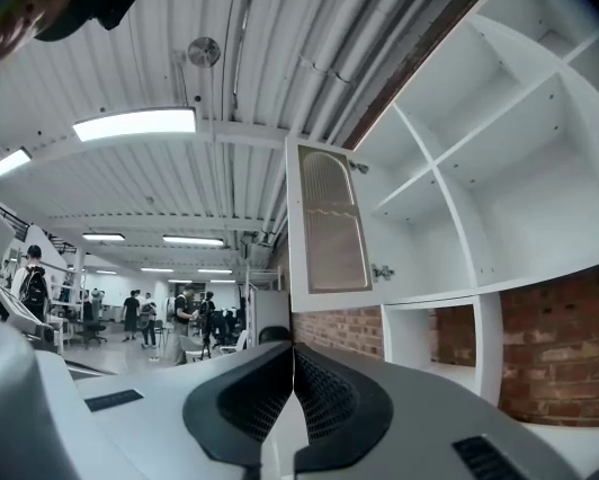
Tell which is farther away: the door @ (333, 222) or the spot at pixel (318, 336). The spot at pixel (318, 336)
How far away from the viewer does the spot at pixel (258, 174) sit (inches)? Approx. 84.3 in
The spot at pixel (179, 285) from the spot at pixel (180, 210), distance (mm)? Approx. 2526 mm
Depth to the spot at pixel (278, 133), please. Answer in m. Approx. 1.537 m
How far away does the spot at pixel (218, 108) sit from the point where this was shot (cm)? Approx. 127.5 cm
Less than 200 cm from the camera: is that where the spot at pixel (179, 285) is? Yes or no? No
